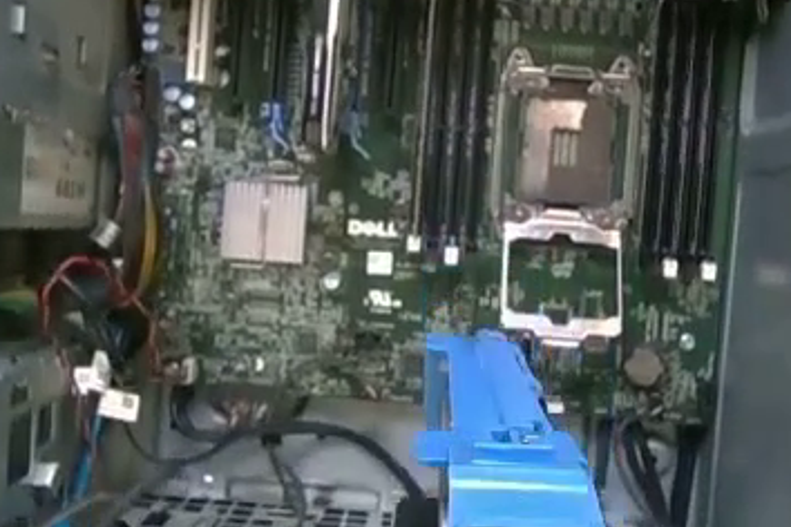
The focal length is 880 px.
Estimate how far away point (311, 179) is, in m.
0.471
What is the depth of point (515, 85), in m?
0.468
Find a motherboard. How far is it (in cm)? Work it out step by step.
Location: (450, 90)
Opposite edges: (160, 104), (731, 138)
Span in pixels = sqrt((731 - 160)^2 + (138 - 104)^2) = 572 px
Actual span: about 30.6 cm
Distance = focal length * actual span / span in pixels = 880 * 30.6 / 572 = 47.1 cm
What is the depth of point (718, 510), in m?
0.464
